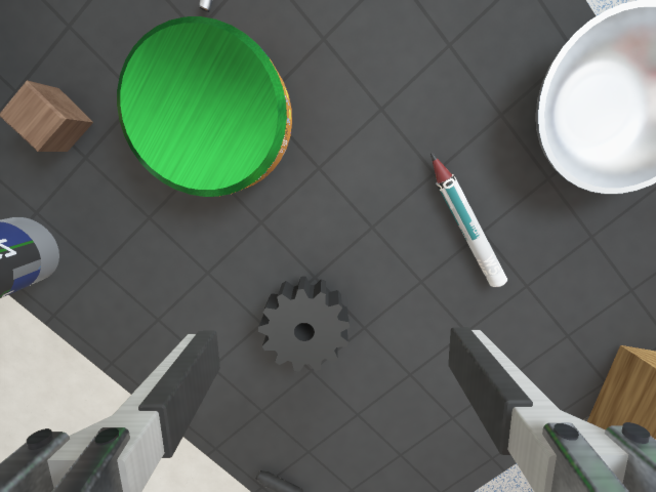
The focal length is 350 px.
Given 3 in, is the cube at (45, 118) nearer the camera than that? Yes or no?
no
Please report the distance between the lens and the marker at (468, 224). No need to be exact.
approximately 8 in
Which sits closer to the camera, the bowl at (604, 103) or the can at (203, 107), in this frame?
the can
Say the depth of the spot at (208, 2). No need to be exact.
approximately 7 in
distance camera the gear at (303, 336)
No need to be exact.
approximately 9 in
